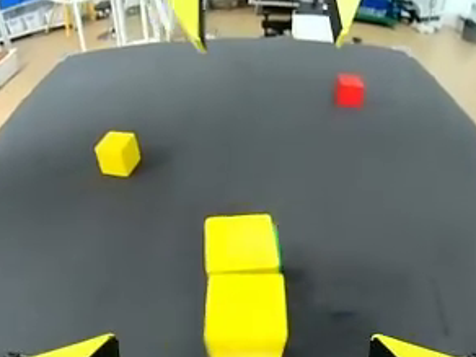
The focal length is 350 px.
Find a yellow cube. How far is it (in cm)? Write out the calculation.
Location: (243, 328)
Edges: (204, 320), (286, 320)
Span in pixels = 286 - 204 = 82 px
Actual span ≈ 3.1 cm
Distance from the camera = focal length × actual span / span in pixels = 350 × 3.1 / 82 = 13.2 cm
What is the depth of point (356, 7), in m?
0.185
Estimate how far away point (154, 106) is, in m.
0.401
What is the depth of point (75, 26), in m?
3.192
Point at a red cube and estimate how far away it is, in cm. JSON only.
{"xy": [349, 83], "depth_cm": 39.0}
